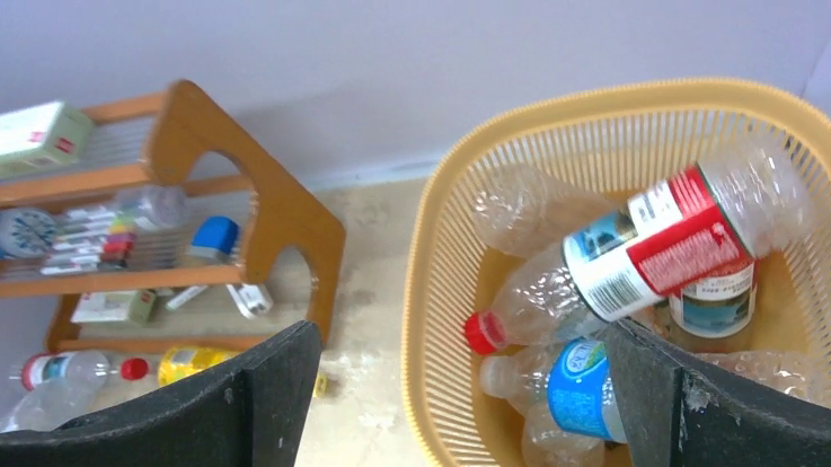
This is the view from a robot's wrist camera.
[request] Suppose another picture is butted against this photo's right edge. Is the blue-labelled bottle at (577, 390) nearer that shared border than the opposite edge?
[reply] yes
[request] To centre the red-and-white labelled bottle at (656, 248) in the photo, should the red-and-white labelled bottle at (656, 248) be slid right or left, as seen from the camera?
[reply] left
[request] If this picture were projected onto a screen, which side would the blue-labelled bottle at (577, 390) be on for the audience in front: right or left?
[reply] right
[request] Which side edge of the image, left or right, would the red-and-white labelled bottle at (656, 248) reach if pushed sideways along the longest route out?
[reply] left
